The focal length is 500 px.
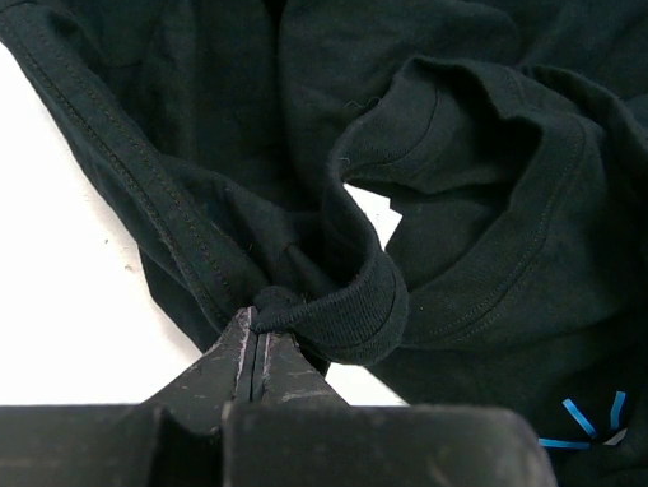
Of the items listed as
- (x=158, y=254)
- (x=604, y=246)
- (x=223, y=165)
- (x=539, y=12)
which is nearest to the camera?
(x=158, y=254)

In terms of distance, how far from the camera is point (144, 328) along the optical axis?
21.1 cm

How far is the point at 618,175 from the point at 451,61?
0.074 meters

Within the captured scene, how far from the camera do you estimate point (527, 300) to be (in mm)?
187

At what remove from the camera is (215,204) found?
0.180 metres

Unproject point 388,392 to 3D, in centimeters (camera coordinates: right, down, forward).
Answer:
(3.0, 6.9, 23.2)

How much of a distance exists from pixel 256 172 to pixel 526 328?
0.407ft

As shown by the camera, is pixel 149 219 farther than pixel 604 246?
No

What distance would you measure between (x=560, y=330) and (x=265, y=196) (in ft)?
0.418

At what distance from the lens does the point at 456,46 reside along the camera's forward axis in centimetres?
21.4

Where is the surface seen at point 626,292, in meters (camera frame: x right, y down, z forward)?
(0.112, 0.018, 0.194)

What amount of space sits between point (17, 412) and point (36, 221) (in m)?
0.200

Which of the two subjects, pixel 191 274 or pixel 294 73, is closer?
pixel 191 274

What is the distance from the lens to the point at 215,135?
21.5cm

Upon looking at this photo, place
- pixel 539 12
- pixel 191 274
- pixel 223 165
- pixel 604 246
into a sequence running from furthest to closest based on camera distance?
pixel 539 12, pixel 223 165, pixel 604 246, pixel 191 274

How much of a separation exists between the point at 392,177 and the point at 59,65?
122mm

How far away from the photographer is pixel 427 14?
19.9cm

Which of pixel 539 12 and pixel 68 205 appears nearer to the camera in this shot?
pixel 68 205

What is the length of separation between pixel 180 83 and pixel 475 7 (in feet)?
0.424

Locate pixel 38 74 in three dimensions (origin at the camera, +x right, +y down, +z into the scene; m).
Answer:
(-0.094, -0.056, 0.159)

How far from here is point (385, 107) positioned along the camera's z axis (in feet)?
0.593

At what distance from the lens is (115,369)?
20.6cm

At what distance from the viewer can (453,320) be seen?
7.18 inches
